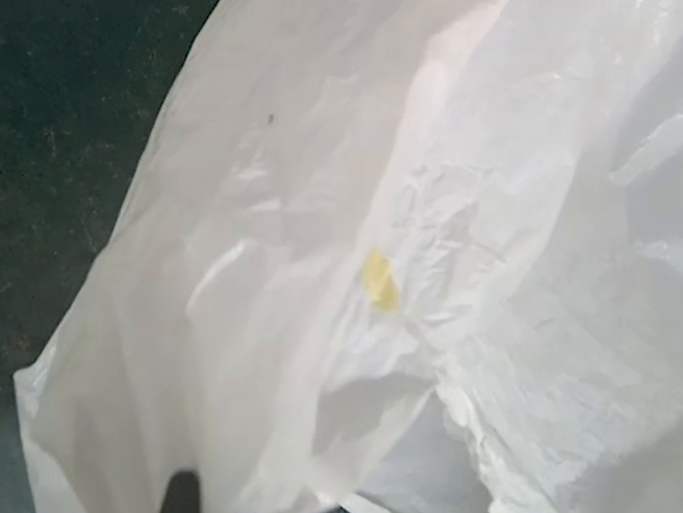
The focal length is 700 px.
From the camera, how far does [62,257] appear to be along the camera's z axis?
0.224 meters

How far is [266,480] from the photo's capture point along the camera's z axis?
96 mm

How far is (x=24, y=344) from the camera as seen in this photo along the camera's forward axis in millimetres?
216

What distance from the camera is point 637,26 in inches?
9.63

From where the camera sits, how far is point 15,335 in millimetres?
214

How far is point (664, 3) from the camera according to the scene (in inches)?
9.73

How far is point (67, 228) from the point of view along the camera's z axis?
226mm
